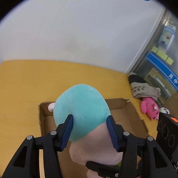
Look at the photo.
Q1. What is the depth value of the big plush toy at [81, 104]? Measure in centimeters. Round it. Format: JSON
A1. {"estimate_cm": 12}

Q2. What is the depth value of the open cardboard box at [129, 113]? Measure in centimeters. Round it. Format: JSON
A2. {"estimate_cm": 42}

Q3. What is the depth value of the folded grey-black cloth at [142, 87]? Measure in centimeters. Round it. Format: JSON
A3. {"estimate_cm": 64}

